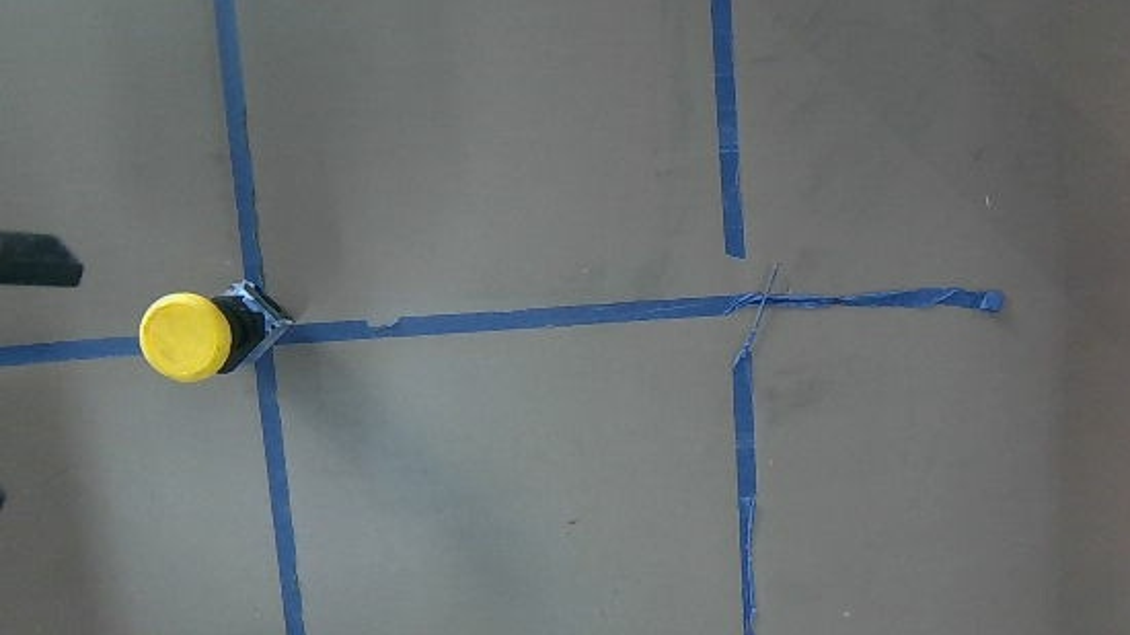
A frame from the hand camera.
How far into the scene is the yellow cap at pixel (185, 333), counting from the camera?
The depth is 15.9 inches.
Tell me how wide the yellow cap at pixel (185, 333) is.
Around 1.5 inches across.
